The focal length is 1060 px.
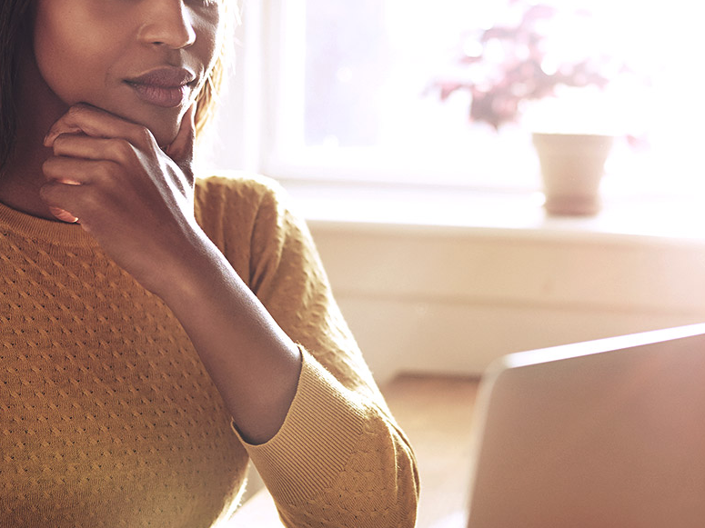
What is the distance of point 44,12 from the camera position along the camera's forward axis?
97 centimetres

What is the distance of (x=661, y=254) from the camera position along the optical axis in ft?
6.31

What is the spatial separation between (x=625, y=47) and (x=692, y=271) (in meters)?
0.61

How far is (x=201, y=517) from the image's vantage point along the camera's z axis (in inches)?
42.9

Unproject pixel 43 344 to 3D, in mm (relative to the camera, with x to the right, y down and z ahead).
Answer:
(-281, 74, 999)

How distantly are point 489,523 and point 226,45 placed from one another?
86 centimetres

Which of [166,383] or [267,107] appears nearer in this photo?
[166,383]

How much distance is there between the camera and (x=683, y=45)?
7.41ft

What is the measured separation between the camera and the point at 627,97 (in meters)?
2.26

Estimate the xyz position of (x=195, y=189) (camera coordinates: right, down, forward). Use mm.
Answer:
(-175, -84, 1204)

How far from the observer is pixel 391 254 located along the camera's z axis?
2.07m

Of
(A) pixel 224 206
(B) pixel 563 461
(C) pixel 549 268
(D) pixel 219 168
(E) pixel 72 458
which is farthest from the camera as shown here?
(D) pixel 219 168

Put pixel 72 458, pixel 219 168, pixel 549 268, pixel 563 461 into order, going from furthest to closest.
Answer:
pixel 219 168 → pixel 549 268 → pixel 72 458 → pixel 563 461

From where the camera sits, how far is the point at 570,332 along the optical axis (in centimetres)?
202

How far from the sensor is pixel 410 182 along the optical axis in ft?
7.81

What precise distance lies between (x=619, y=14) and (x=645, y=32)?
0.23 ft

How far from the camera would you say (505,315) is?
2046 millimetres

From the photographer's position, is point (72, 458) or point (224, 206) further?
point (224, 206)

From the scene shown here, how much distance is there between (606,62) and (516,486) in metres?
1.80

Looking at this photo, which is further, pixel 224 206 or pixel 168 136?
pixel 224 206

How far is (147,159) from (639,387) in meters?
0.51

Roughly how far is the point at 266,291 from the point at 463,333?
95 centimetres

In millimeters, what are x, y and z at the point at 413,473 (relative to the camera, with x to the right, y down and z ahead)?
(60, 205, 1035)
